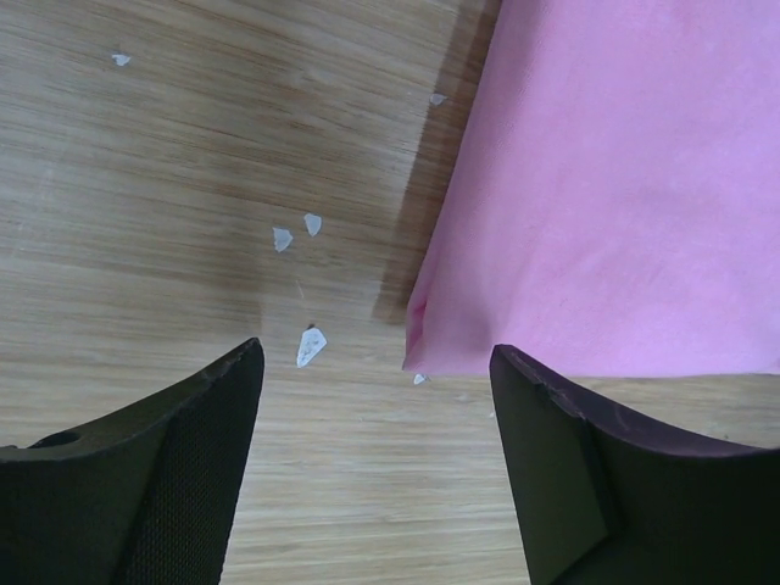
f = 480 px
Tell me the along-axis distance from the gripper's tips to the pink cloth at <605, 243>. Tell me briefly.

Roughly 1 in.

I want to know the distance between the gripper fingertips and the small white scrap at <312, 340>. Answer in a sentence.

The fingertips are 1 in from the small white scrap at <312, 340>.

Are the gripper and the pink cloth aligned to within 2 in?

no

